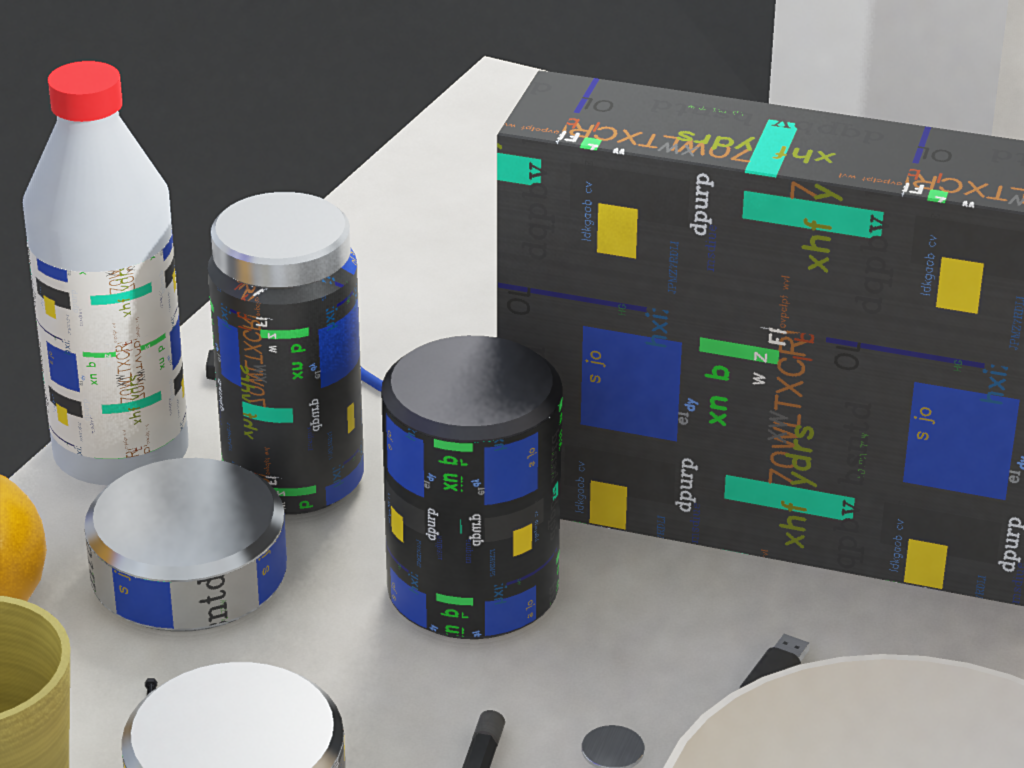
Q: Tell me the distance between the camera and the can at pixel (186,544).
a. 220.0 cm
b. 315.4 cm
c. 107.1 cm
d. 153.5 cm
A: c
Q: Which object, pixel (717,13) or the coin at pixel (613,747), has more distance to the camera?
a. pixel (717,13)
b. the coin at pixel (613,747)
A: a
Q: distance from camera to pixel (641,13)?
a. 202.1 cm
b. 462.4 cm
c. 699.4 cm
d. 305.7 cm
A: d
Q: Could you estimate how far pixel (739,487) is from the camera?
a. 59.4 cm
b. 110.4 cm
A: b
